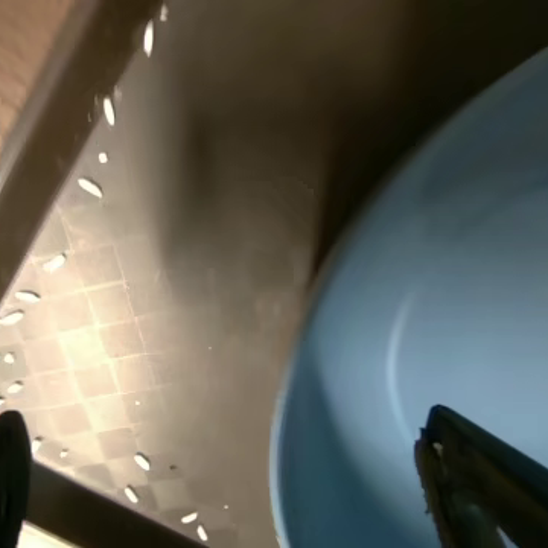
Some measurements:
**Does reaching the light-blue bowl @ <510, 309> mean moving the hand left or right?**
right

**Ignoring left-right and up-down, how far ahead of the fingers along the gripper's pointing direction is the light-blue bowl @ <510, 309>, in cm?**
5.7

